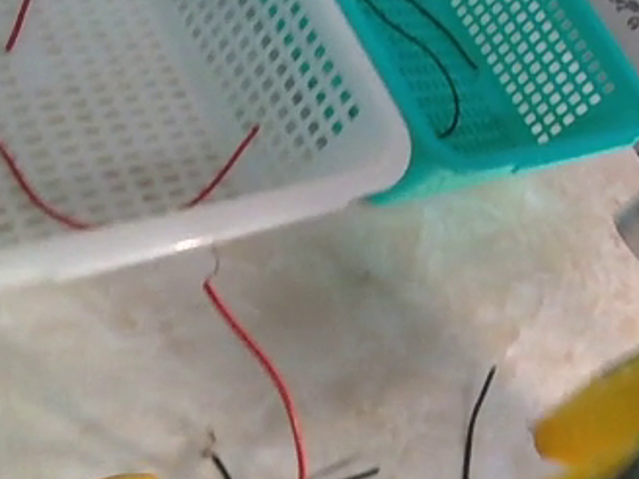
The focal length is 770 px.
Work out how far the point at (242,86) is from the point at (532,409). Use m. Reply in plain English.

I'd say 0.278 m.

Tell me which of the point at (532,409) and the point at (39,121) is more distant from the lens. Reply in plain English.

I'd go with the point at (532,409).

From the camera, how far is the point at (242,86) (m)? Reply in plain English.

I'd estimate 0.472 m.

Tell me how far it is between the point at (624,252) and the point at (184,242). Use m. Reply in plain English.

Just about 0.446 m.

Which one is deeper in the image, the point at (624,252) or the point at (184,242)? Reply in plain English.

It's the point at (624,252).

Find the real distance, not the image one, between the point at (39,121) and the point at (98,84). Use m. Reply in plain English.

0.045 m or so.

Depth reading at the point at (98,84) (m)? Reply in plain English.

The depth is 0.456 m.

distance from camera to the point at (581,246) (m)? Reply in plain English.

0.606 m from the camera.

